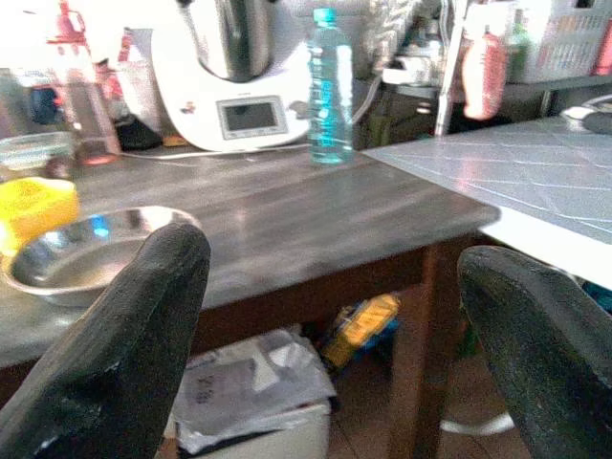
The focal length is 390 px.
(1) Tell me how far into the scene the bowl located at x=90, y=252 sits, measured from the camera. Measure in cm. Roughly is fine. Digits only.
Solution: 37
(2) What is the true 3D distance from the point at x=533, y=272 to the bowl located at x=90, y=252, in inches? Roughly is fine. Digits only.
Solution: 15
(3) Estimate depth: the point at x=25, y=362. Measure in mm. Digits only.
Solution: 284
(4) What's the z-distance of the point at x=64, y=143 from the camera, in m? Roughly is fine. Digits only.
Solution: 0.63
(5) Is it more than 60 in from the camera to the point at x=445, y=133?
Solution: No
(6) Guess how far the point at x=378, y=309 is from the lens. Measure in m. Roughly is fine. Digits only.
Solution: 0.85
